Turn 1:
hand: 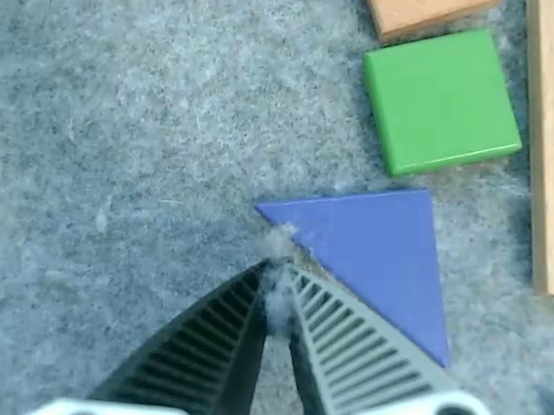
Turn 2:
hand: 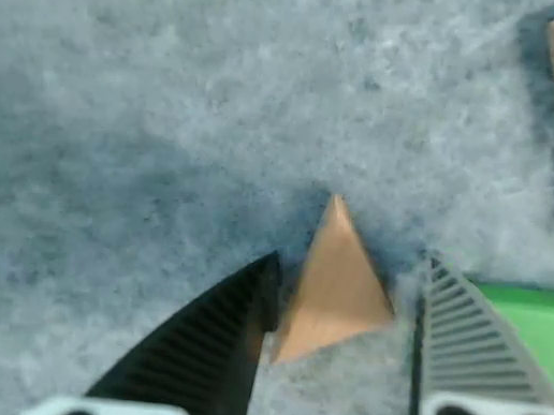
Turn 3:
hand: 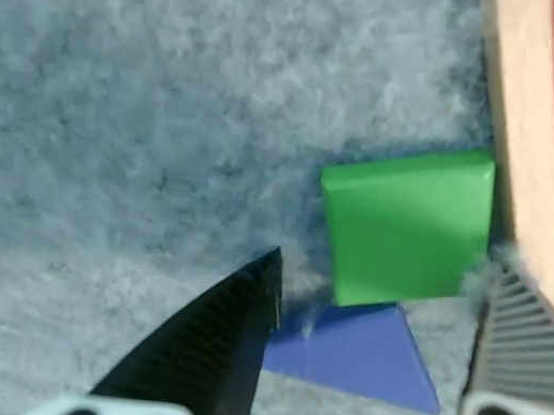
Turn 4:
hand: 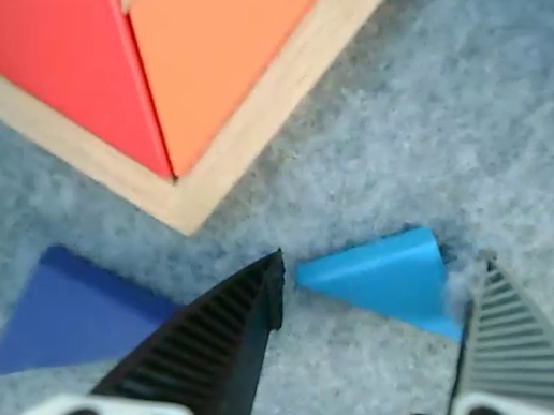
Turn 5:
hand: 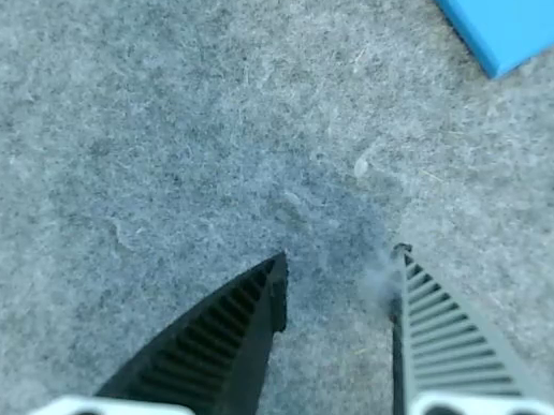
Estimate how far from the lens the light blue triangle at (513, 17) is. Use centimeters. 12.3
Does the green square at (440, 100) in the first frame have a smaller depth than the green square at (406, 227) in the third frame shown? no
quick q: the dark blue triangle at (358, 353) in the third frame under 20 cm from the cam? yes
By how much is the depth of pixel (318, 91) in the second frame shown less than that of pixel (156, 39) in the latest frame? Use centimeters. 5.0
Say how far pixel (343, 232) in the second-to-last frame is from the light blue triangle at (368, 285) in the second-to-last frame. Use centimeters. 1.4
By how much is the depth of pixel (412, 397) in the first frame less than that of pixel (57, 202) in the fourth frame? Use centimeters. 4.1
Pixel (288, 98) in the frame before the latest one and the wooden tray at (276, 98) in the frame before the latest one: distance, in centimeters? 0.2
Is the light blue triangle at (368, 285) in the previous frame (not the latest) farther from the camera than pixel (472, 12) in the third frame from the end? yes
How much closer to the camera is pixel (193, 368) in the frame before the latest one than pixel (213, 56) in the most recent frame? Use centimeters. 5.5
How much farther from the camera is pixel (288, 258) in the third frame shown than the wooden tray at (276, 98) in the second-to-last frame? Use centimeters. 2.7
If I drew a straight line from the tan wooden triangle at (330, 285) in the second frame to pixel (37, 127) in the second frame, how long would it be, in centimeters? 7.4
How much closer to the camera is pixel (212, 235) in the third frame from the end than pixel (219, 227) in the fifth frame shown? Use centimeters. 2.2
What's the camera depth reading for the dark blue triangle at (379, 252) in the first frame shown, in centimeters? 12.6
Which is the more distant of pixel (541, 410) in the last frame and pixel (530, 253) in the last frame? pixel (530, 253) in the last frame
